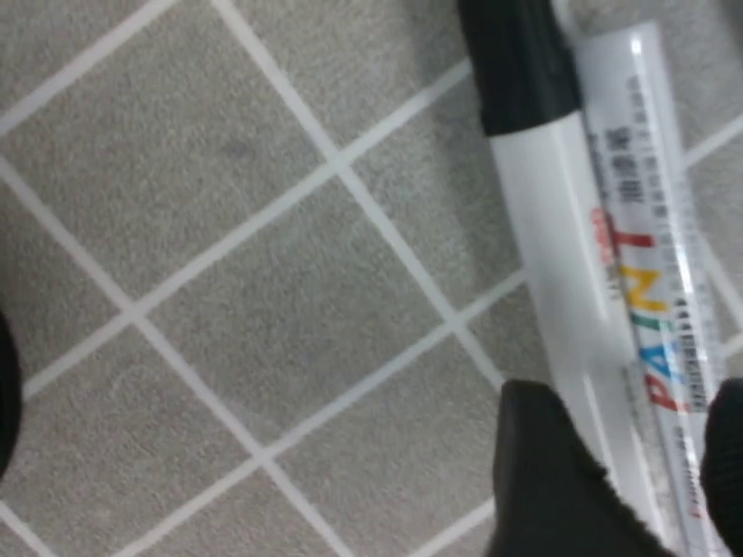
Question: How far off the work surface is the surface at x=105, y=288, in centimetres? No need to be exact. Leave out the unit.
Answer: 0

